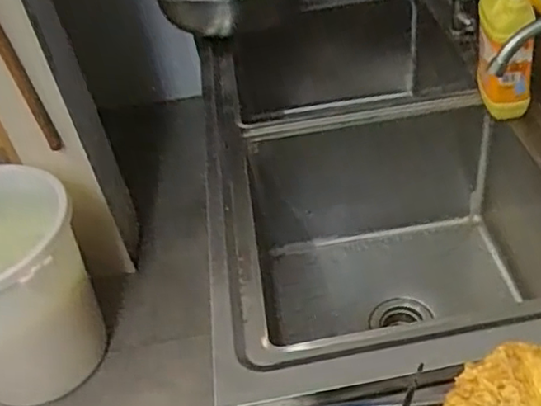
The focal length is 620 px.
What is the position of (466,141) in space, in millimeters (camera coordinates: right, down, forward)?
(387, -121, 1212)

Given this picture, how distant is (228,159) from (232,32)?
43.1 cm

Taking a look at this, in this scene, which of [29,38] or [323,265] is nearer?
[323,265]

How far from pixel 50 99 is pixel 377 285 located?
0.887m

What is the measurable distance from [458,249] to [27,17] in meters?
1.016

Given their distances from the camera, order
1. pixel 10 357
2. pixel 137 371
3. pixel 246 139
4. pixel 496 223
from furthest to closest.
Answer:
pixel 137 371 → pixel 10 357 → pixel 496 223 → pixel 246 139

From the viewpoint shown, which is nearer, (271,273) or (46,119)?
(271,273)

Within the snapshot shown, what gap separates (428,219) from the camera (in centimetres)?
128.9

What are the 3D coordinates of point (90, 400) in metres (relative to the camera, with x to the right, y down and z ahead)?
(-0.467, 0.518, 1.657)

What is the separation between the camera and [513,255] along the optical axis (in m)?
1.224

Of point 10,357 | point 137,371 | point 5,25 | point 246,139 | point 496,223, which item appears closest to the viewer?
point 246,139

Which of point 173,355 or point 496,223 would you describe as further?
point 173,355

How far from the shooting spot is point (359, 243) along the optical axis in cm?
126.8

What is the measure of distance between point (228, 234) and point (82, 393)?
975mm

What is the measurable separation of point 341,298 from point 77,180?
74.9 cm

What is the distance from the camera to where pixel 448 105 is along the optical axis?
3.819 ft

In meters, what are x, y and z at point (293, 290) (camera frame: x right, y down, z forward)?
(0.048, 0.178, 1.271)

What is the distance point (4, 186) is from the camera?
64.30 inches

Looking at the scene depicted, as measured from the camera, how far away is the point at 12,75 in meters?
1.494

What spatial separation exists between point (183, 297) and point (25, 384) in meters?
0.512

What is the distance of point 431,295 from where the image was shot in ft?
4.065

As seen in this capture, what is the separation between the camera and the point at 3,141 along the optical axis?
5.367 ft

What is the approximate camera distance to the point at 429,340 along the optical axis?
28.37 inches
